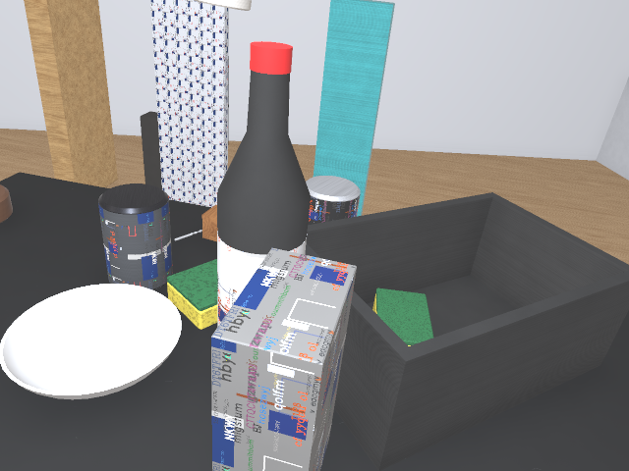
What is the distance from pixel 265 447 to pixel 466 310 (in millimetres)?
375

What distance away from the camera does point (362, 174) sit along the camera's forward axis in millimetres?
2658

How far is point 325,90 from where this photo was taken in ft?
8.178

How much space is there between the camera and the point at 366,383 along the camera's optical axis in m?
0.393

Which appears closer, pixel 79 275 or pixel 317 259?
pixel 317 259

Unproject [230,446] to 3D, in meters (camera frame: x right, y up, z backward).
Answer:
(-0.051, -0.129, -0.299)

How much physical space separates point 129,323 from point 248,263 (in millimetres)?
199

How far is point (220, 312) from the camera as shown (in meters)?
0.439

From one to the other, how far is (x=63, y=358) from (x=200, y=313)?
13.4 cm

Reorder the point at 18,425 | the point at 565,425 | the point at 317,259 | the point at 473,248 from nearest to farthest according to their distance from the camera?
the point at 317,259 → the point at 18,425 → the point at 565,425 → the point at 473,248

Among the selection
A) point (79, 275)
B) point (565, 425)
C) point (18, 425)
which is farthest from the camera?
point (79, 275)

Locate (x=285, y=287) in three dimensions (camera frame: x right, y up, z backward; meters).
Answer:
(-0.018, -0.032, -0.306)

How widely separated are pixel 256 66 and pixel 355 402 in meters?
0.279

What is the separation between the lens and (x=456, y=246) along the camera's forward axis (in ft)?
2.053

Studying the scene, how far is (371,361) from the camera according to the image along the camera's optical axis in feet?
1.246

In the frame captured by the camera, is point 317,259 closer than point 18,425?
Yes

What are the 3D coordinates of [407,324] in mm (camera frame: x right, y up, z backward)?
(96, -92, -506)

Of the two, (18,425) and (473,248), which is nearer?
(18,425)

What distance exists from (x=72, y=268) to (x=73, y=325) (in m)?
0.124

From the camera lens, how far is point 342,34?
235.3 centimetres

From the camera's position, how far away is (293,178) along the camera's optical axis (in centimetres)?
37.9

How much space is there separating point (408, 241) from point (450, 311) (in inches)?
4.02

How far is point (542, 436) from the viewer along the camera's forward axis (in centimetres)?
44.6
